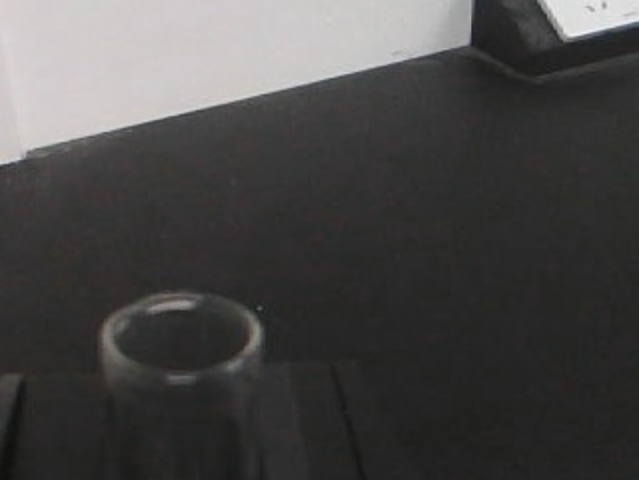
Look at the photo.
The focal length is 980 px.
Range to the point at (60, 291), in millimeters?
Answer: 620 mm
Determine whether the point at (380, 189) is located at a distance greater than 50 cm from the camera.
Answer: Yes
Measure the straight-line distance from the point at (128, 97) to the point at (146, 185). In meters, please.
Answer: 0.108 m
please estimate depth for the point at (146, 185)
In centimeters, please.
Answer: 72.8 cm
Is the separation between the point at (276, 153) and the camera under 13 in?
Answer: No
